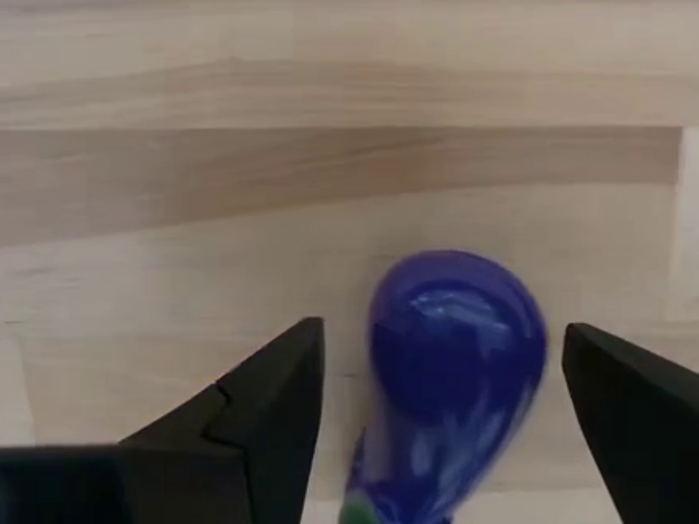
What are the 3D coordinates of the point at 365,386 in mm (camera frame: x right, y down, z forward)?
(4, 30, 126)

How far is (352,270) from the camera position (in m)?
0.119

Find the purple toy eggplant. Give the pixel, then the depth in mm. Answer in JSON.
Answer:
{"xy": [455, 362], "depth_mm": 96}

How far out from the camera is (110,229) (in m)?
0.119

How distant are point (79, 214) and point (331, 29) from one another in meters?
0.068

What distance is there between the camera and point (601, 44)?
0.346 feet

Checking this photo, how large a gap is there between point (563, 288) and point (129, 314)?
0.100 metres

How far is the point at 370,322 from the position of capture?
10.5 centimetres

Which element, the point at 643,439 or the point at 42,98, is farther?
the point at 42,98

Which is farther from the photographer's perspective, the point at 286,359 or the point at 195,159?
the point at 195,159

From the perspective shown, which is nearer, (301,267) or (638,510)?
(638,510)

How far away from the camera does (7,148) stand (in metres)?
0.116

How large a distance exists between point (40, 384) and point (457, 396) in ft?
0.321

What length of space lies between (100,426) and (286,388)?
77mm

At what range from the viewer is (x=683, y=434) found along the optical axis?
2.70 inches

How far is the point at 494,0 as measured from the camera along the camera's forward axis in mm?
104

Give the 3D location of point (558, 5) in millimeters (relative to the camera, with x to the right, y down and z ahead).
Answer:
(43, -53, 104)

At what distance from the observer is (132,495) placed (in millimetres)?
39
